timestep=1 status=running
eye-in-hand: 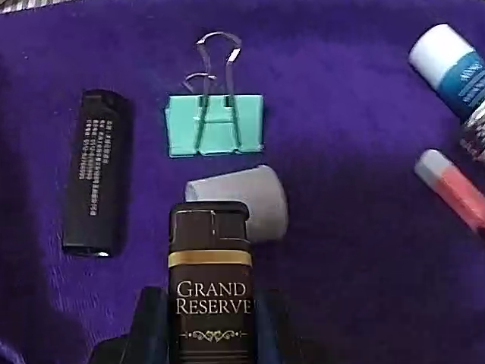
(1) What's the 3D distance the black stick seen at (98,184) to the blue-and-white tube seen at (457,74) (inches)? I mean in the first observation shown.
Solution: 8
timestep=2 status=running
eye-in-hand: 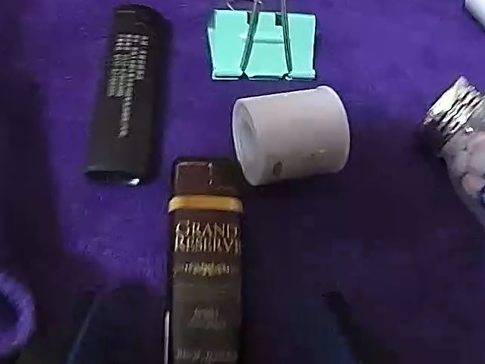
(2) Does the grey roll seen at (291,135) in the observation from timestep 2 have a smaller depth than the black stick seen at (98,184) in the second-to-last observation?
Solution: Yes.
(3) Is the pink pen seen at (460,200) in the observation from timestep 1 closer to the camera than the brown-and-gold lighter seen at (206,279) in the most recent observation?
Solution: No.
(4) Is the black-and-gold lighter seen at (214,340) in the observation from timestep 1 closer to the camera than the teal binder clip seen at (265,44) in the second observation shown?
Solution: Yes.
